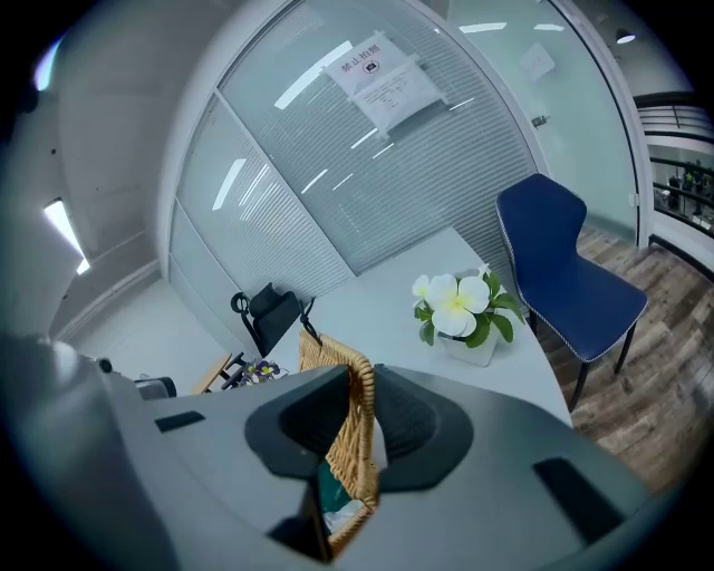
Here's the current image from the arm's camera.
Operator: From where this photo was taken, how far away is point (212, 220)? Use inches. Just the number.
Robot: 41.6
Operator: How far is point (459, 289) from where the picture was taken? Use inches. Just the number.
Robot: 6.3
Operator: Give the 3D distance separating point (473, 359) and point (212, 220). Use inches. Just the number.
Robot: 67.6
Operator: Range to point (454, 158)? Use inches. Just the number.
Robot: 22.2
